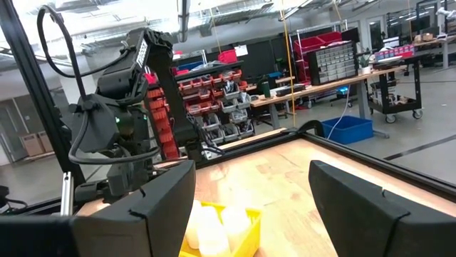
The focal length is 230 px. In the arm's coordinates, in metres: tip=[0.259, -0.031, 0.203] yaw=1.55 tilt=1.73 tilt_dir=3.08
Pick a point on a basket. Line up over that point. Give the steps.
Basket: at (221, 228)
Going straight down, the gripper lands: below the image
Error right in the image ~ -0.056 m
Error up in the image ~ 0.171 m
Image right, in the arm's axes = (cos(yaw), sin(yaw)) = (cos(1.55), sin(1.55)) = (0.021, 1.000)
Image up, in the arm's axes = (-sin(yaw), cos(yaw)) = (-1.000, 0.021)
Move = error right * image right + error up * image up = -0.056 * (0.021, 1.000) + 0.171 * (-1.000, 0.021) = (-0.172, -0.052) m
New position = tip + move = (0.259, -0.031) + (-0.172, -0.052) = (0.087, -0.083) m
Distance to move = sqrt((-0.172)**2 + (-0.052)**2) = 0.180 m
Lined up before moving (within 0.02 m)? 0.180 >= 0.02, so no
